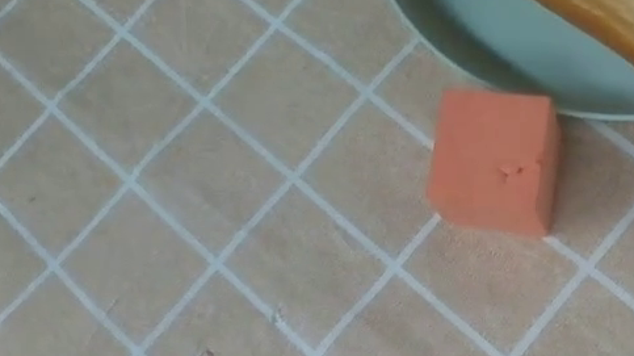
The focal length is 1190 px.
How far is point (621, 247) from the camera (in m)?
0.376
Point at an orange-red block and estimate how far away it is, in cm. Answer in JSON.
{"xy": [495, 132], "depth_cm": 36.7}
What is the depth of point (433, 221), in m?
0.396
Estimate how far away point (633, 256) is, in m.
0.374
